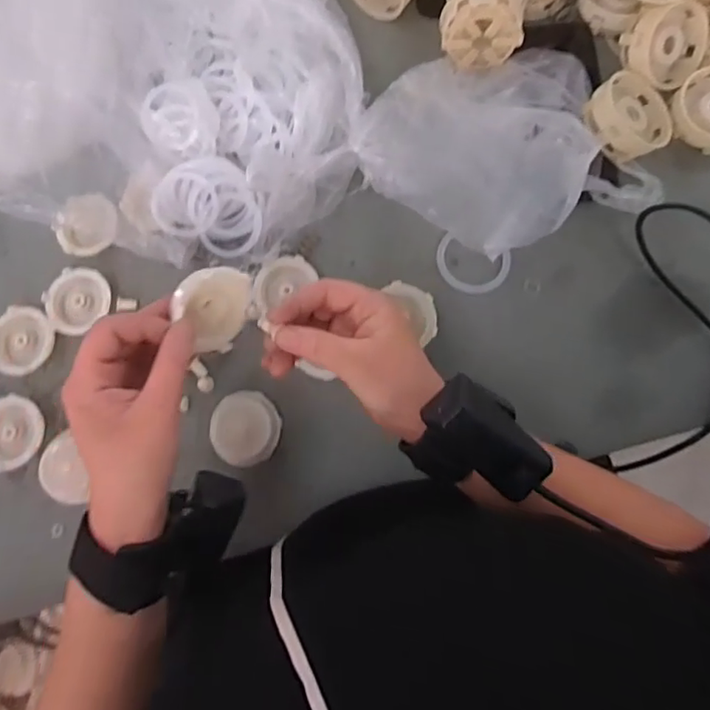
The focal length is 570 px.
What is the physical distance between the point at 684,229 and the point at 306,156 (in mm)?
304

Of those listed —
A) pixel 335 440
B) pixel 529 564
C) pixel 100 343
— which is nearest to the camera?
pixel 100 343

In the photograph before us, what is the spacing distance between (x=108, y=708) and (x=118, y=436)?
0.145m

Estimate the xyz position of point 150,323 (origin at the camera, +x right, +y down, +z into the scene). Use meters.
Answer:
(-0.121, -0.020, 0.327)

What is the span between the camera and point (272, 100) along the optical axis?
43.2cm

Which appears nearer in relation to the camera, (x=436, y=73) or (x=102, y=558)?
(x=102, y=558)

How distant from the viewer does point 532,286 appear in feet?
1.541

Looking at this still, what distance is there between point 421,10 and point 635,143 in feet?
0.745

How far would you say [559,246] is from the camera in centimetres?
45.9

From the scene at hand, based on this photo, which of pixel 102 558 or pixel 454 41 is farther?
pixel 454 41

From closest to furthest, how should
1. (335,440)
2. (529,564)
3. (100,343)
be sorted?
(100,343), (529,564), (335,440)

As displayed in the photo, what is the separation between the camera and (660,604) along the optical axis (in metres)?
0.342

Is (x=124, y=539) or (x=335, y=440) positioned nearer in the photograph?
(x=124, y=539)

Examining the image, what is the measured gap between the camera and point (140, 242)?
1.390 ft

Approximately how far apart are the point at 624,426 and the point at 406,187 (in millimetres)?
246

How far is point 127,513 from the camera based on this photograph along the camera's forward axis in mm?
314

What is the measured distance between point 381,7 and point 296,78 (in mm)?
123

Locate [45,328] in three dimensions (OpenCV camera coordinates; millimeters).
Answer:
(-261, -25, 463)

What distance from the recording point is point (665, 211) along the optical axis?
1.474 feet

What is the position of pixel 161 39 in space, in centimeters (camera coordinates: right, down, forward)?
(-16.9, -27.4, 44.0)

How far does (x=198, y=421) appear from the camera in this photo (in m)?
0.468

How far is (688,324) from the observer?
467mm

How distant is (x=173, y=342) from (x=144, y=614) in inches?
5.99
